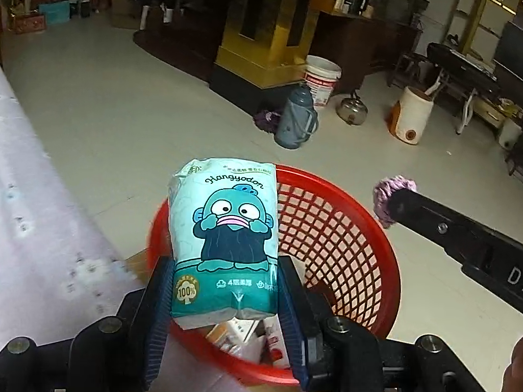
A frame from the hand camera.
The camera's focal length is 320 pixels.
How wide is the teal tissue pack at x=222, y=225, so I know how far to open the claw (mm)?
Around 40 millimeters, I'd say.
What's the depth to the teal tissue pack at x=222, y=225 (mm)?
I'd say 115 millimeters.
